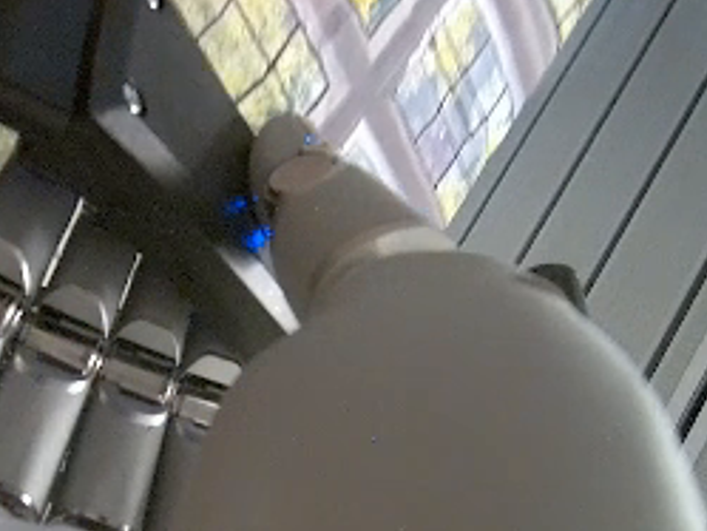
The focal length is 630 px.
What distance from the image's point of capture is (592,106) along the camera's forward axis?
1970mm

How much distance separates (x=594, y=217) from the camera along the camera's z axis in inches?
68.88

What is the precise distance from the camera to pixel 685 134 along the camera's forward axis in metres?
1.779

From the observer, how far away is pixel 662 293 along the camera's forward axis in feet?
5.070

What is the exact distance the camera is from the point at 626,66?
1999 mm

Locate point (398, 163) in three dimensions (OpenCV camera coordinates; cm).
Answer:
(4.2, -10.4, 80.5)

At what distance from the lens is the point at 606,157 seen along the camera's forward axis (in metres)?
1.848

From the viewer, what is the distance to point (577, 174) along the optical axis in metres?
1.853

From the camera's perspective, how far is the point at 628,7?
2136mm

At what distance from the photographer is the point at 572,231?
5.762 feet

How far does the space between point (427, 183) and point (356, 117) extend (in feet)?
0.480

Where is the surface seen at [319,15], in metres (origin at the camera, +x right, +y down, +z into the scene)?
(-0.042, -0.224, 0.685)

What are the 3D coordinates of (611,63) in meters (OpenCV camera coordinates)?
(0.613, -0.458, 2.030)
